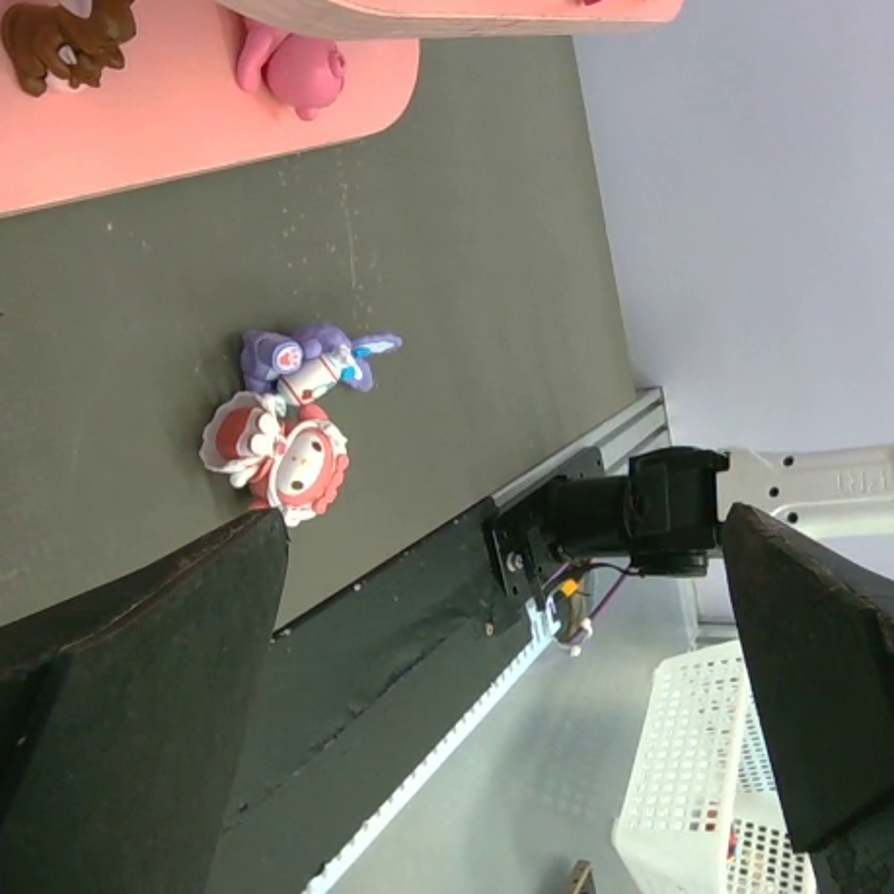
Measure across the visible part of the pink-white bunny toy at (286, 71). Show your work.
Physical size ≈ 4.6 cm
Endpoints: (237, 58), (343, 87)
Apparent size = √((343 - 237)² + (87 - 58)²) = 110 px
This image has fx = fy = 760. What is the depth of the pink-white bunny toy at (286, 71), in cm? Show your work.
Depth = focal length · physical size / apparent size = 760 · 4.6 / 110 = 31.8 cm
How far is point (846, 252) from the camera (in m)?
0.731
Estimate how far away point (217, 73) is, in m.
0.323
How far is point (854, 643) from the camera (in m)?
0.092
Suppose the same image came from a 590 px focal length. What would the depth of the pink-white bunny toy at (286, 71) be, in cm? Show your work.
Depth = focal length · physical size / apparent size = 590 · 4.6 / 110 = 24.7 cm
